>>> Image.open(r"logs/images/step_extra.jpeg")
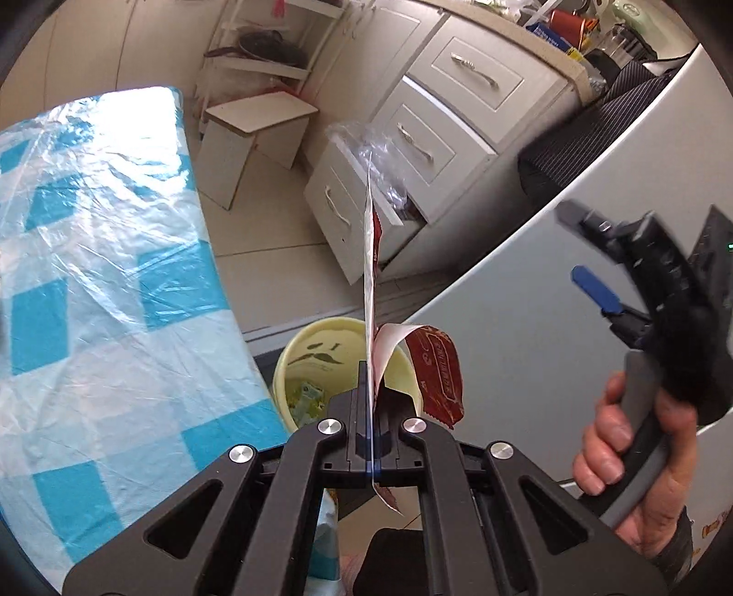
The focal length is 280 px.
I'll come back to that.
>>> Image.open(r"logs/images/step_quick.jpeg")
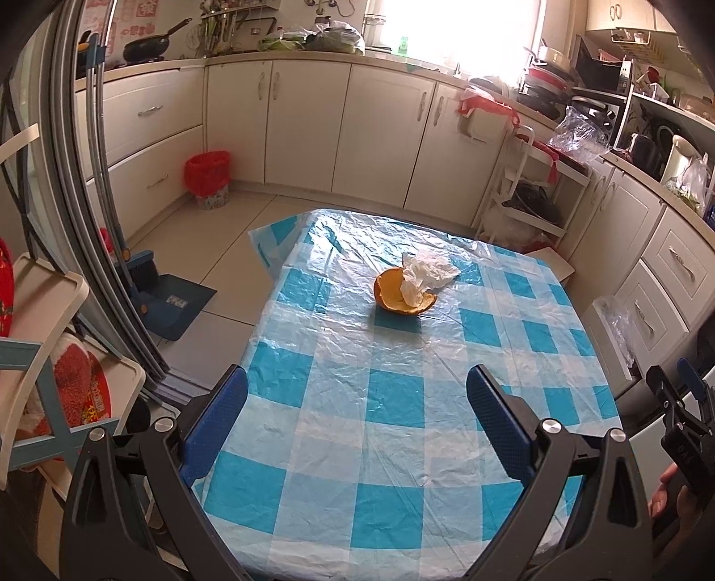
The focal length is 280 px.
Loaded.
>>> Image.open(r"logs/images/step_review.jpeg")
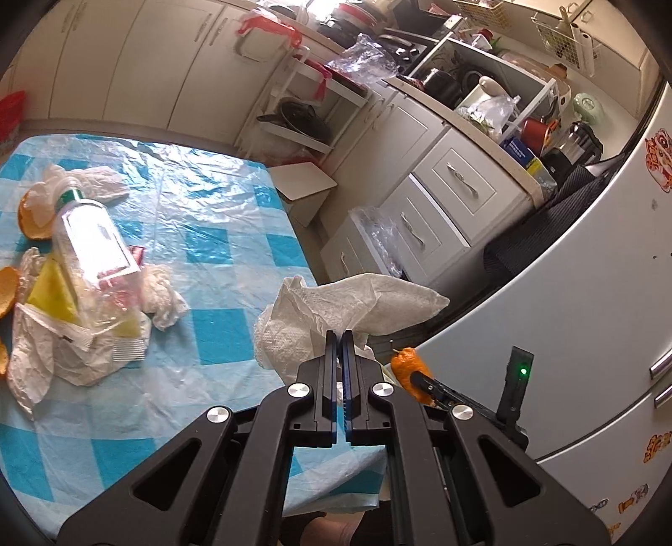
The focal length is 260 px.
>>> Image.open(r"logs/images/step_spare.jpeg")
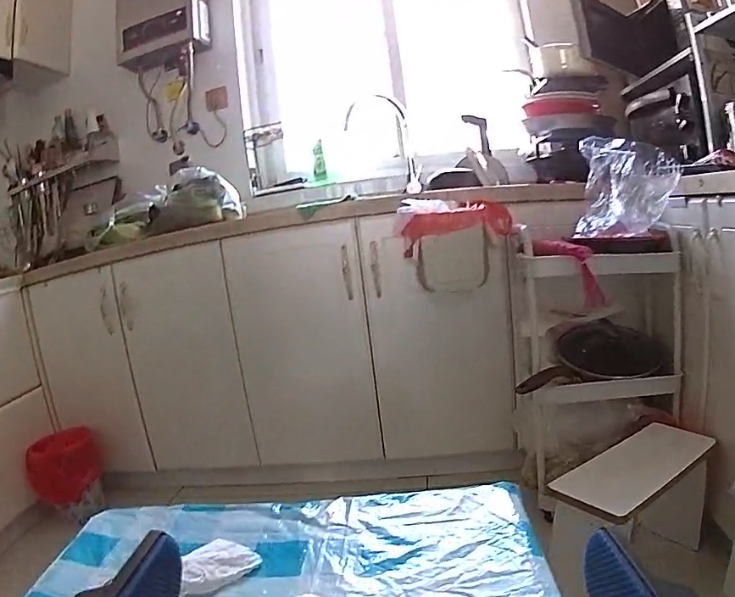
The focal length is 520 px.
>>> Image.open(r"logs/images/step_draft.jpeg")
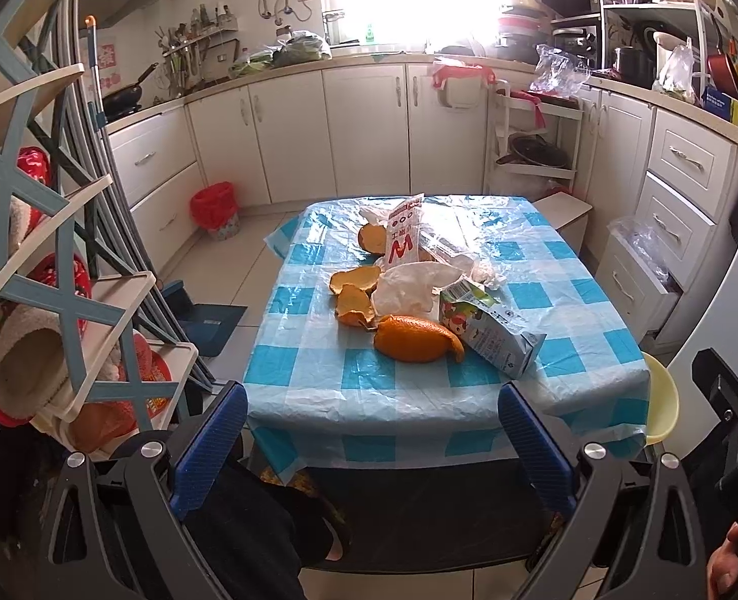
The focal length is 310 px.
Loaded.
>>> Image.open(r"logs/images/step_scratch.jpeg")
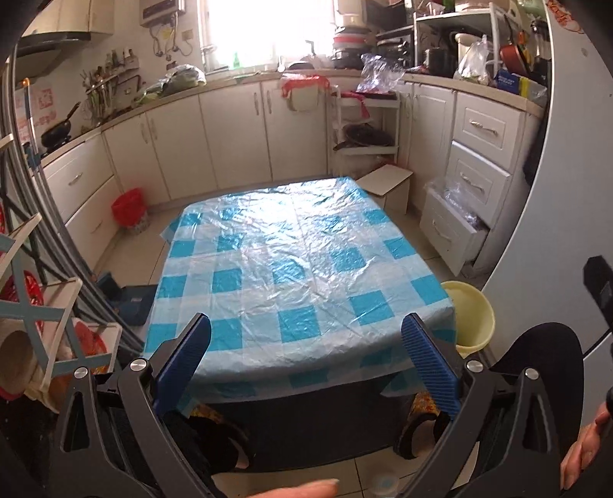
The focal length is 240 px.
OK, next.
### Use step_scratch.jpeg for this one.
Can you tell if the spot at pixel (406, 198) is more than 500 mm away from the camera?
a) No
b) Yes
b)

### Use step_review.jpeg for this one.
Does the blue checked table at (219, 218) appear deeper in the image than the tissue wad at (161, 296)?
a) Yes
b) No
a)

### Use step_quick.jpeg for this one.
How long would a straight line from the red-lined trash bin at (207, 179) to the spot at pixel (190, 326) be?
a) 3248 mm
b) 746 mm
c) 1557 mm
b)

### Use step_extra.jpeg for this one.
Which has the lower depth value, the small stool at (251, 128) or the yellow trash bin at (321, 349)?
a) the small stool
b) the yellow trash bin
b)

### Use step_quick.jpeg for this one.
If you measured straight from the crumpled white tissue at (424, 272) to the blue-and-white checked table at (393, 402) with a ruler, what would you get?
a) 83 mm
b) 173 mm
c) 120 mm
b)

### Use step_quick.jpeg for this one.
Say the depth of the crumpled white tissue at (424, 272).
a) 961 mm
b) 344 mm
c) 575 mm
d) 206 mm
b)

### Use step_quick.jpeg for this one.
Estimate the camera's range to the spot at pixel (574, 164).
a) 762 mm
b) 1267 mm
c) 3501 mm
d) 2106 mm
a)

